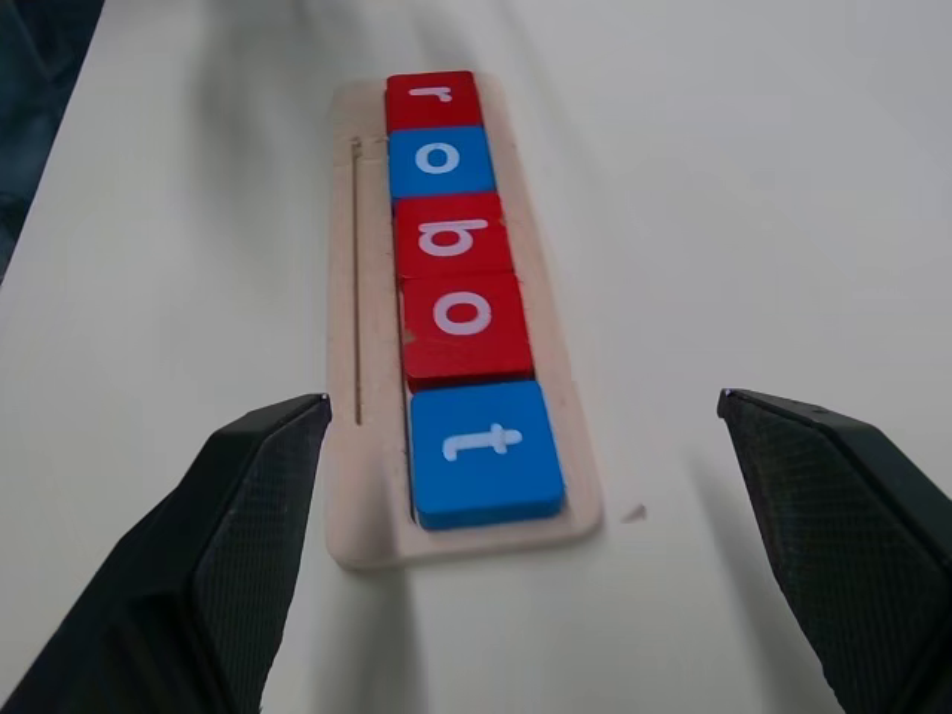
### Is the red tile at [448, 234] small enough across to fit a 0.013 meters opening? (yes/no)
No

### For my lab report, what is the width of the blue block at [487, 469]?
0.033 meters

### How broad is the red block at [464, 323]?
0.032 meters

